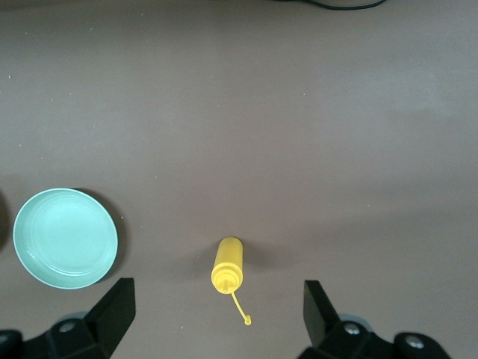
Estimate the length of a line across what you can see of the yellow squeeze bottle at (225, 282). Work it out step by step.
Physical size ≈ 4.7 cm
Edge pixels: (212, 284), (243, 280)
Apparent size = sqrt((243 - 212)^2 + (284 - 280)^2) = 31 px
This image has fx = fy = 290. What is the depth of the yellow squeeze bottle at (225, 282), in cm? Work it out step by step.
Distance = focal length * physical size / apparent size = 290 * 4.7 / 31 = 44.0 cm
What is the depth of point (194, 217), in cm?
56.3
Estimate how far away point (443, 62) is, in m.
0.53
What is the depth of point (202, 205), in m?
0.56
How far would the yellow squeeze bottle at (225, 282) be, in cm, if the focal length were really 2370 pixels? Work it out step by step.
Distance = focal length * physical size / apparent size = 2370 * 4.7 / 31 = 359.3 cm
